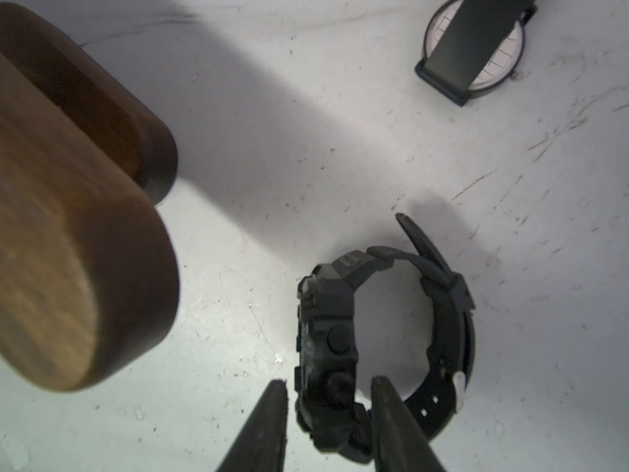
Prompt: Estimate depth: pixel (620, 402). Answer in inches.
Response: 4.5

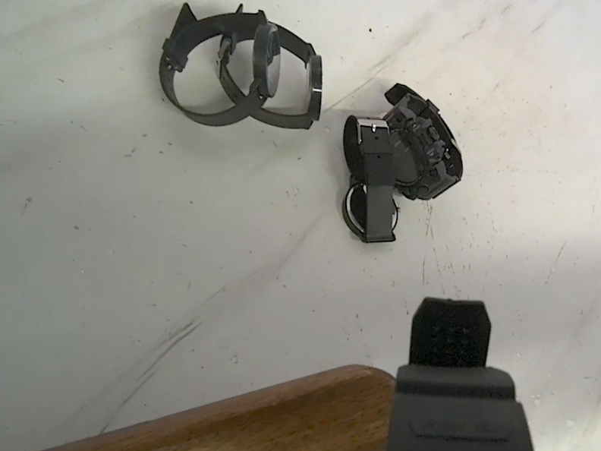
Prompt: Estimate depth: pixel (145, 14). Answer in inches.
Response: 14.7

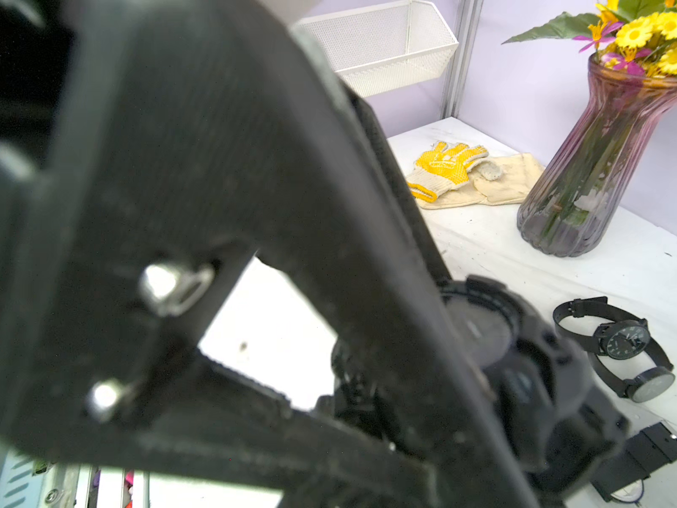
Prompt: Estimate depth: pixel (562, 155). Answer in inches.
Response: 13.9

